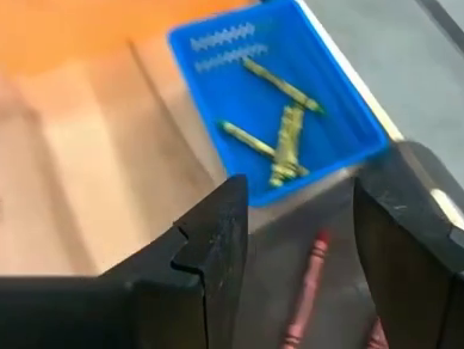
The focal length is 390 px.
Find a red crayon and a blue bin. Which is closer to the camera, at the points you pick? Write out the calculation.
Red crayon: at (299, 323), depth ~ 26.6 cm
Blue bin: at (265, 32), depth ~ 34.4 cm
Compare the depths: 26.6 < 34.4
Closer: red crayon
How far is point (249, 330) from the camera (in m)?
0.263
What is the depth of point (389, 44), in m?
1.493
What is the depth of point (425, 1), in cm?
162.8
